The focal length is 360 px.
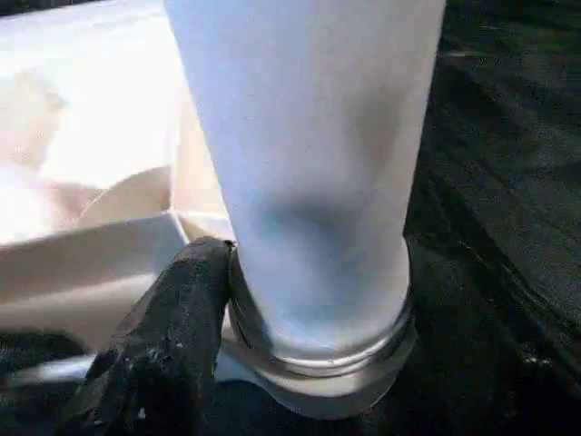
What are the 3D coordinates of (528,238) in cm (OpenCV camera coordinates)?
(9.3, 0.7, 13.9)

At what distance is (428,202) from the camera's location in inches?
6.26

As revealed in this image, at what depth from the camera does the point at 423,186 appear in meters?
0.17

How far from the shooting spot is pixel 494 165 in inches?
6.60

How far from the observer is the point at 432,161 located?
0.18m

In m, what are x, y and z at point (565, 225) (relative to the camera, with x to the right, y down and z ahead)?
(0.108, 0.002, 0.140)

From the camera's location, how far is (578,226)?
138mm

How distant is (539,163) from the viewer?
0.534ft

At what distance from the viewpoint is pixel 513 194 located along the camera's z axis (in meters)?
0.15

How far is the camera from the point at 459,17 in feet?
0.92
